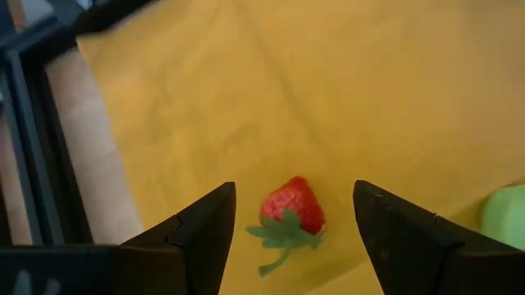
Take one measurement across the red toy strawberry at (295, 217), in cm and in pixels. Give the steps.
Actual size ≈ 3.8 cm
Opposite edges: (259, 237), (319, 205)
Apparent size = √((319 - 259)² + (237 - 205)²) = 68 px
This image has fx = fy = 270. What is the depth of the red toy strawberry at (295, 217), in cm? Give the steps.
Distance = focal length · actual size / apparent size = 270 · 3.8 / 68 = 15.1 cm
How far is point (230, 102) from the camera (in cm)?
17.0
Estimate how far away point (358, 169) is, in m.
0.148
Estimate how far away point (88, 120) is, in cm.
18.4
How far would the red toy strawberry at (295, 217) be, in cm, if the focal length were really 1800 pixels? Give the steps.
Distance = focal length · actual size / apparent size = 1800 · 3.8 / 68 = 100.6 cm
